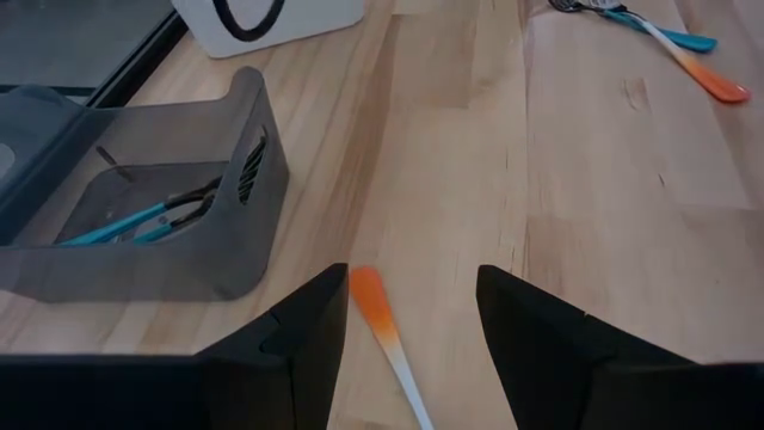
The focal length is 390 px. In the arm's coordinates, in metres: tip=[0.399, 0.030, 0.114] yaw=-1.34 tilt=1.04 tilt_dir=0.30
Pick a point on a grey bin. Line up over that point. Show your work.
Grey bin: pixel (173, 143)
Where the gripper would land: (433, 398)
Gap right in the picture ≈ -0.189 m
Gap up in the picture ≈ 0.186 m
Picture right, in the arm's axes = (cos(yaw), sin(yaw)) = (cos(-1.34), sin(-1.34)) = (0.229, -0.973)
Picture up, in the arm's axes = (-sin(yaw), cos(yaw)) = (0.973, 0.229)
Move = gap right × picture right + gap up × picture up = -0.189 × (0.229, -0.973) + 0.186 × (0.973, 0.229) = (0.138, 0.226) m
Target = tip + move = (0.399, 0.030) + (0.138, 0.226) = (0.537, 0.256) m
Distance to move = √(0.138² + 0.226²) = 0.265 m
Lined up before the move (within 0.02 m)? 0.265 ≥ 0.02, so no
